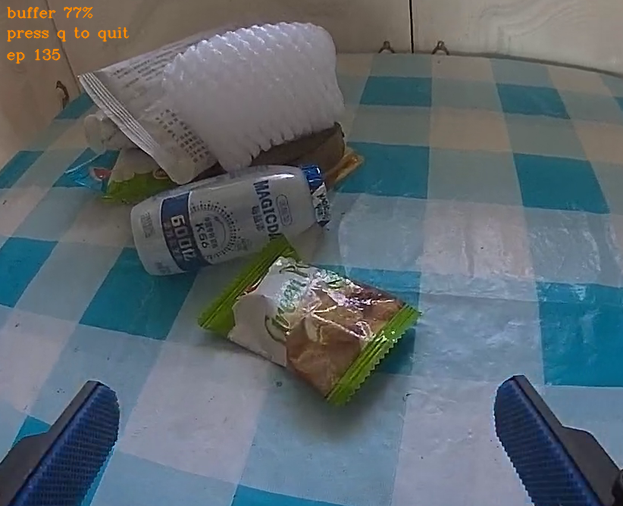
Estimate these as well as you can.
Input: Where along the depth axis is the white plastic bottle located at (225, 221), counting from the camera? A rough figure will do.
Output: Roughly 0.21 m
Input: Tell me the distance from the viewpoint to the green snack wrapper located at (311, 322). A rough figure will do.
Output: Roughly 0.18 m
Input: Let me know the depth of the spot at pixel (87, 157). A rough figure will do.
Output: Roughly 0.35 m
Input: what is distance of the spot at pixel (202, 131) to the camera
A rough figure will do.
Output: Roughly 0.22 m
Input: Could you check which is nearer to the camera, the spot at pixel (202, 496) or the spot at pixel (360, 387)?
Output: The spot at pixel (202, 496)
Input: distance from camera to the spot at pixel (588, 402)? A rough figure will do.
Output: Roughly 0.16 m
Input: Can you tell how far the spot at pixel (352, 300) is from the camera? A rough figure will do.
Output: Roughly 0.19 m
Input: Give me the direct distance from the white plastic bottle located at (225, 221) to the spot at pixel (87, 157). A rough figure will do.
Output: Roughly 0.21 m
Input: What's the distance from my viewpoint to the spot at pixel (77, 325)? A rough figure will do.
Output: Roughly 0.22 m
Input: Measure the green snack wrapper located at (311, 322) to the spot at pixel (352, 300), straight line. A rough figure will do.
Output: Roughly 0.02 m
